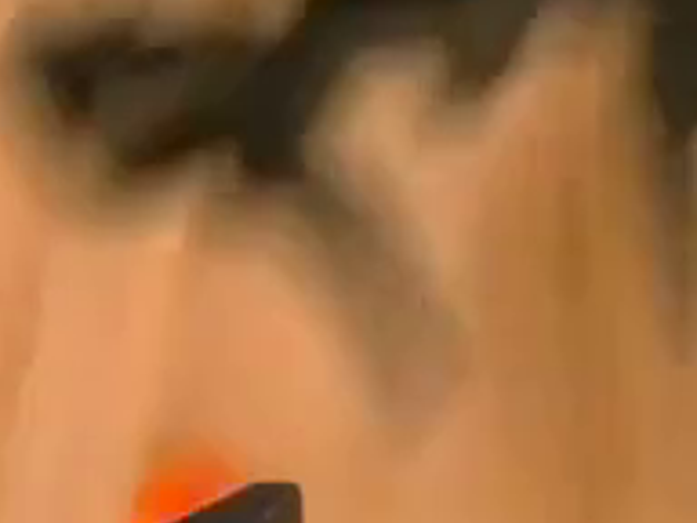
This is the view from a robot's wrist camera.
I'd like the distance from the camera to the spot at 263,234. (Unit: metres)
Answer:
0.393 m
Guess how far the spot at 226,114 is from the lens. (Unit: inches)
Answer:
9.4 in
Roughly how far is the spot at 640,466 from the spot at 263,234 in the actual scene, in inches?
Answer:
5.8 in
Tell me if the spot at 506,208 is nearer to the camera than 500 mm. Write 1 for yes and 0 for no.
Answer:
1
